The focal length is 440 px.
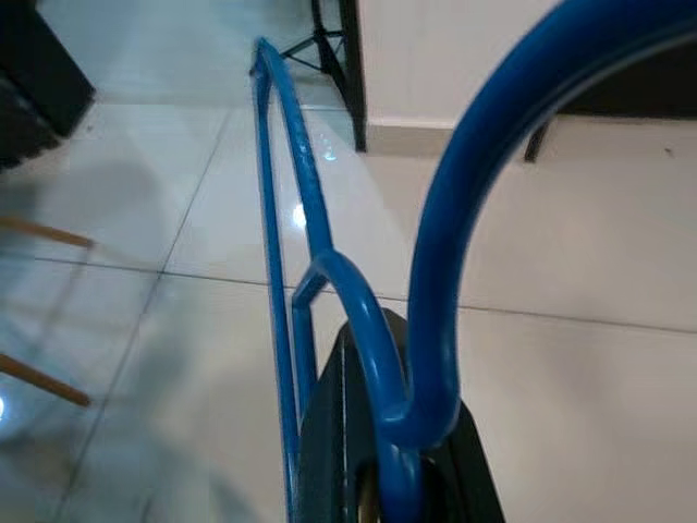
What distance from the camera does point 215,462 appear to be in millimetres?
774

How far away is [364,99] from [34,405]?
912 millimetres

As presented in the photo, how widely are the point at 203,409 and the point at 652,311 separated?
2.776 ft

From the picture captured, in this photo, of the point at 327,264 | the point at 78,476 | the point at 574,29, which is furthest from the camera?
the point at 78,476

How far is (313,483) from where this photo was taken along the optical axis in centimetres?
6.5

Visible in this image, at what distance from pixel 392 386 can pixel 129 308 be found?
934 millimetres

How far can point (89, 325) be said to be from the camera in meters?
0.87

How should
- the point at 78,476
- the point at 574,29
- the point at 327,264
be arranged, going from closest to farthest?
the point at 574,29
the point at 327,264
the point at 78,476

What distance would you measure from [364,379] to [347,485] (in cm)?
1.7

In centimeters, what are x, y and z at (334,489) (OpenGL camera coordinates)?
(-0.2, -3.3, -6.3)

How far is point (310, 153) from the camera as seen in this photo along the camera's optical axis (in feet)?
0.36

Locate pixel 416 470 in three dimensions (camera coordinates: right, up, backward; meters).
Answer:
(0.010, -0.031, -0.063)

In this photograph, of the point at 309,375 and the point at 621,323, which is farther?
the point at 621,323

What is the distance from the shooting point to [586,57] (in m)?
0.05

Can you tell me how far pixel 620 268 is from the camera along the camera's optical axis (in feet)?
2.81

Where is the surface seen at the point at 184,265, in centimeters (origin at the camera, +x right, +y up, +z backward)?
(-34.5, -2.1, -93.1)

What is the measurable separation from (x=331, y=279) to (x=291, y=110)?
0.06m

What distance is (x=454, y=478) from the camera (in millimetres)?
64

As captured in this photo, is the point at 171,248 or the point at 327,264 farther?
the point at 171,248

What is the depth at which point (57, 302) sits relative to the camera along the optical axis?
900 millimetres

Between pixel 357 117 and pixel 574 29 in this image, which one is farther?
pixel 357 117

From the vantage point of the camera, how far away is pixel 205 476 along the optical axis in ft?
2.52

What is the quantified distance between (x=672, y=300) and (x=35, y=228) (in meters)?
1.32
